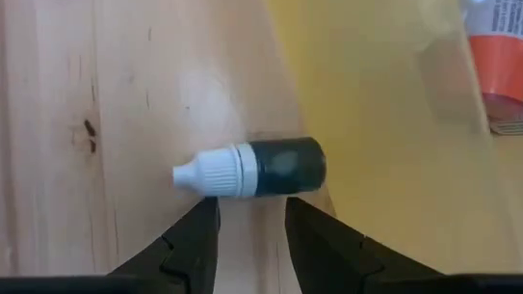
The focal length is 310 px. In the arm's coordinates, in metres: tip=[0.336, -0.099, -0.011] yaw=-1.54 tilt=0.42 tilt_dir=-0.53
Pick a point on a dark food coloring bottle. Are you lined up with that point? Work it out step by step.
Dark food coloring bottle: pixel (271, 167)
Where the gripper would land: (248, 206)
Gap right in the picture ≈ 0.002 m
Gap up in the picture ≈ 0.015 m
Picture right, in the arm's axes = (cos(yaw), sin(yaw)) = (cos(-1.54), sin(-1.54)) = (0.031, -1.000)
Picture up, in the arm's axes = (-sin(yaw), cos(yaw)) = (1.000, 0.031)
Move = gap right * picture right + gap up * picture up = 0.002 * (0.031, -1.000) + 0.015 * (1.000, 0.031) = (0.015, -0.002) m
Goal = tip + move = (0.336, -0.099) + (0.015, -0.002) = (0.351, -0.101) m
Length of the move = sqrt(0.015^2 + (-0.002)^2) = 0.015 m
Lined up (within 0.02 m)? 0.015 < 0.02, so yes
